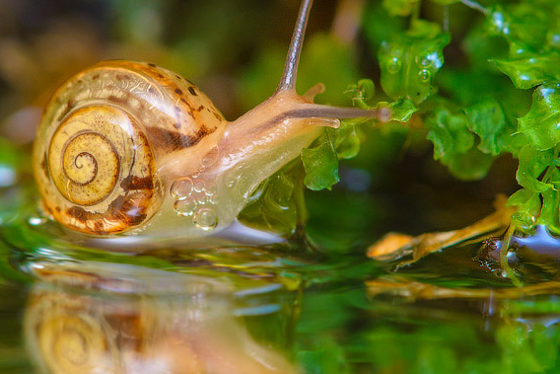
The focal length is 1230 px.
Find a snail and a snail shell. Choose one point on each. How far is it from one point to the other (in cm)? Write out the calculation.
Snail: pixel (167, 148), depth ≈ 7.8 cm
Snail shell: pixel (118, 144), depth ≈ 7.7 cm
Offset across the image ≈ 0.3 cm
Depth offset = 7.8 - 7.7 = 0.1 cm
Straight-line distance = √(offset across the image² + depth offset²) = √(0.3² + 0.1²) = 0.3 cm
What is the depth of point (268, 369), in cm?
6.3
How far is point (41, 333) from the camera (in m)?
0.066
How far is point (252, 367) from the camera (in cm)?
6.3
